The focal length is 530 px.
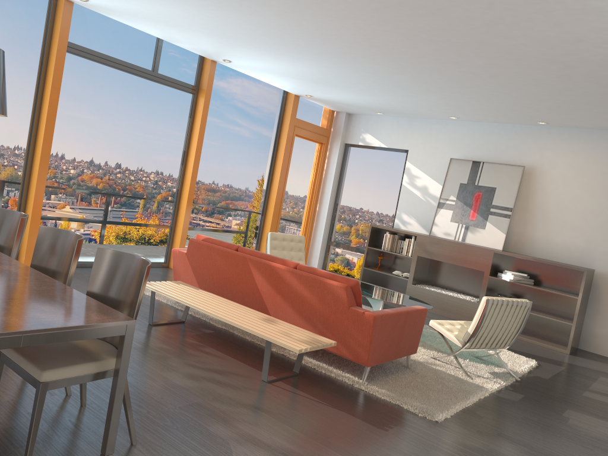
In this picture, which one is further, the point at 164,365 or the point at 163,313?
the point at 163,313

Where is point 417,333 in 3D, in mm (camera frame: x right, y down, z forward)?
(1046, 1023, 4871)

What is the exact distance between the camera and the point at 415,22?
4.66 meters

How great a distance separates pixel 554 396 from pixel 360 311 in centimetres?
232

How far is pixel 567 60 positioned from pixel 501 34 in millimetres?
828

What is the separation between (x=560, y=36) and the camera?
4.38m

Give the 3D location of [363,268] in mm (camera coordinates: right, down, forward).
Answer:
(1025, 777, 9042)

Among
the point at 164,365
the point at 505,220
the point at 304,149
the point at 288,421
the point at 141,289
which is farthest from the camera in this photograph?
the point at 304,149

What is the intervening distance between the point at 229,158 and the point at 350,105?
7.93ft

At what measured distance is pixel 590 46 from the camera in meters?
4.48

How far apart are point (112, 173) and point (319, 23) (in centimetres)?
352

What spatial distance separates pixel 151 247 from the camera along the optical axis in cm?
772

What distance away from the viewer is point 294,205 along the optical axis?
997 centimetres

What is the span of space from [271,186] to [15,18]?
475 centimetres

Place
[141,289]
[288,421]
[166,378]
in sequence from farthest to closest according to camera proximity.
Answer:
1. [166,378]
2. [288,421]
3. [141,289]

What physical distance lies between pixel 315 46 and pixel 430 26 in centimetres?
165

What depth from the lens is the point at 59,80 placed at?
6.07 meters

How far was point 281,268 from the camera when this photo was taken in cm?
473

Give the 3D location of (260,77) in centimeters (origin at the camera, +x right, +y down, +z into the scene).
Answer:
(-69, -231, 833)

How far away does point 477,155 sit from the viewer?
28.4ft

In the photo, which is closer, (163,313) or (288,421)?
(288,421)

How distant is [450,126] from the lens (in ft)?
29.4
